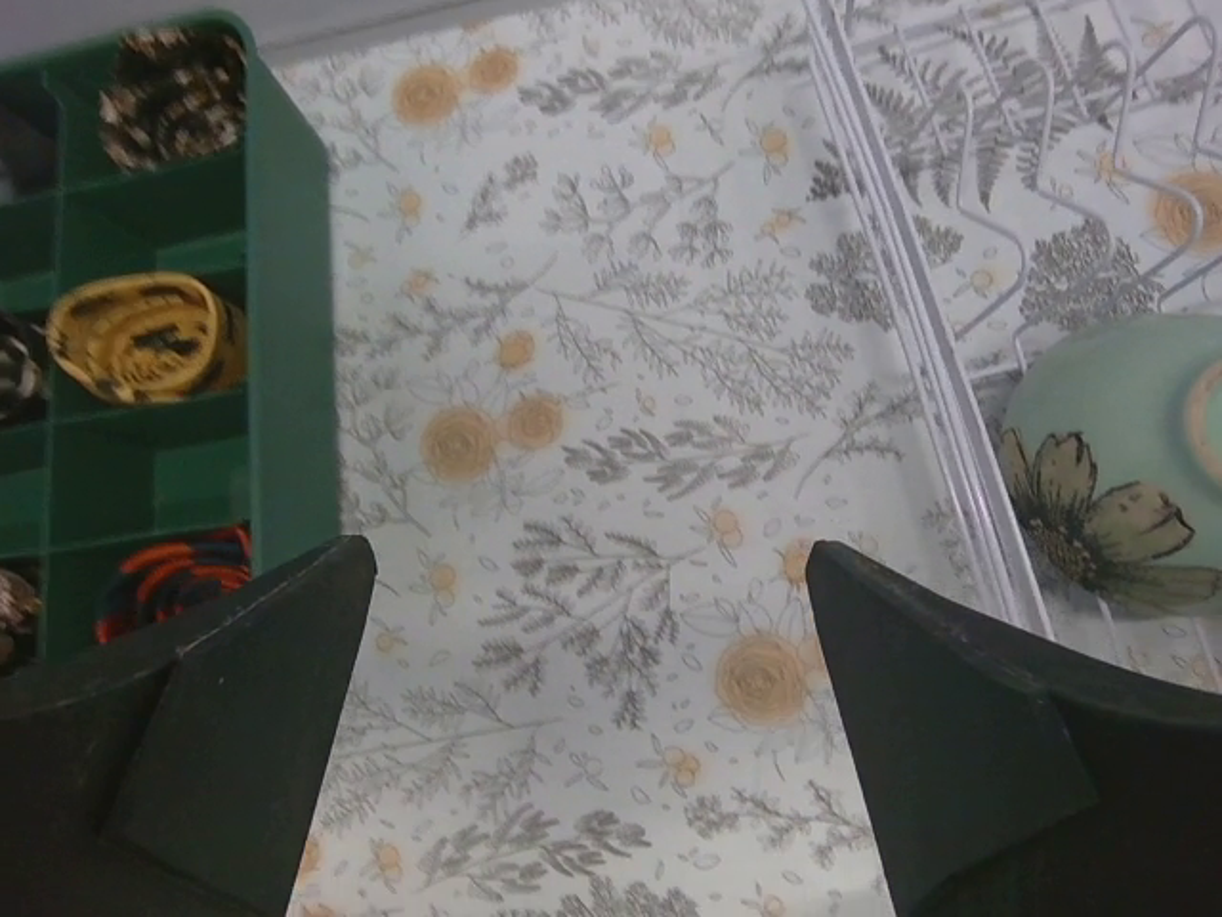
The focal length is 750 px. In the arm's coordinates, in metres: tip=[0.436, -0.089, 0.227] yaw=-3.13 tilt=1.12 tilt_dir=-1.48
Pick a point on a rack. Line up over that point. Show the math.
Rack: at (986, 115)
Going straight down, the gripper lands at: (663, 606)
Gap right in the picture ≈ 0.160 m
Gap up in the picture ≈ 0.232 m
Picture right, in the arm's axes = (cos(yaw), sin(yaw)) = (cos(-3.13), sin(-3.13)) = (-1.000, -0.012)
Picture up, in the arm's axes = (-sin(yaw), cos(yaw)) = (0.012, -1.000)
Move = gap right × picture right + gap up × picture up = 0.160 × (-1.000, -0.012) + 0.232 × (0.012, -1.000) = (-0.157, -0.234) m
Goal = tip + move = (0.436, -0.089) + (-0.157, -0.234) = (0.279, -0.323) m
Length of the move = √((-0.157)² + (-0.234)²) = 0.282 m
Already lined up (within 0.02 m)? 0.282 ≥ 0.02, so no
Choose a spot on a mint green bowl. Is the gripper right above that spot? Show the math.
Mint green bowl: at (1114, 419)
Going straight down, the gripper lands at: (663, 606)
Gap right in the picture ≈ 0.163 m
Gap up in the picture ≈ 0.060 m
Picture right, in the arm's axes = (cos(yaw), sin(yaw)) = (cos(-3.13), sin(-3.13)) = (-1.000, -0.012)
Picture up, in the arm's axes = (-sin(yaw), cos(yaw)) = (0.012, -1.000)
Move = gap right × picture right + gap up × picture up = 0.163 × (-1.000, -0.012) + 0.060 × (0.012, -1.000) = (-0.162, -0.062) m
Goal = tip + move = (0.436, -0.089) + (-0.162, -0.062) = (0.274, -0.151) m
Length of the move = √((-0.162)² + (-0.062)²) = 0.173 m
Lined up (within 0.02 m)? 0.173 ≥ 0.02, so no
